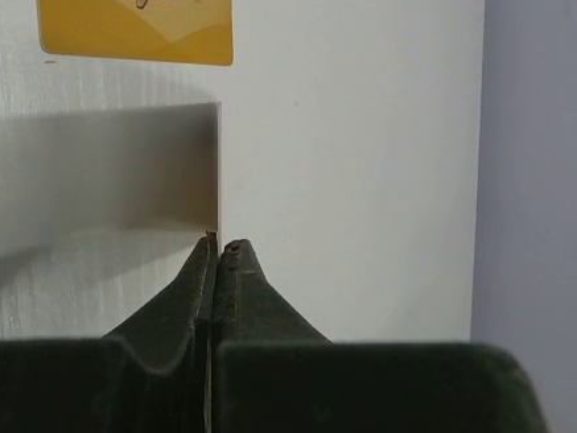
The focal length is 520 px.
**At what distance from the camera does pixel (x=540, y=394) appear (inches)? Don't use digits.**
Twenty-three inches.

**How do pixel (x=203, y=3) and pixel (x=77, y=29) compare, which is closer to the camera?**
Pixel (x=77, y=29).

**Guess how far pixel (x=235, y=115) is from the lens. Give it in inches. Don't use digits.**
Eight inches.

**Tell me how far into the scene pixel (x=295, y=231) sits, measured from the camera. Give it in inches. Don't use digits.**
Ten inches.

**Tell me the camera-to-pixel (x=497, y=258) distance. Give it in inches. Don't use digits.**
Twenty-three inches.

